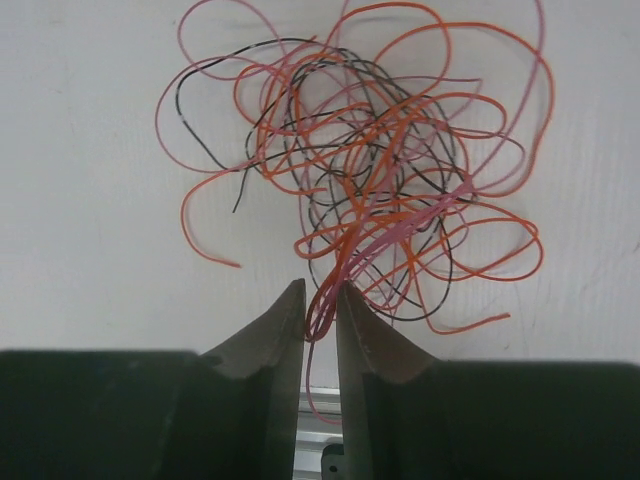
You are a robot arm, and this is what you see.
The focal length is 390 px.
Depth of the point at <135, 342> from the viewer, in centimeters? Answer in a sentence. It's roughly 31.6 centimeters from the lens.
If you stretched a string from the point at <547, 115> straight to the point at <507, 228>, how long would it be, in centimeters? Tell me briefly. Best guess: 6.9 centimeters.
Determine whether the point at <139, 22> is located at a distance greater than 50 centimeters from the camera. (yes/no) No
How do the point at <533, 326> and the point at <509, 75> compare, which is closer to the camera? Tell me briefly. the point at <509, 75>
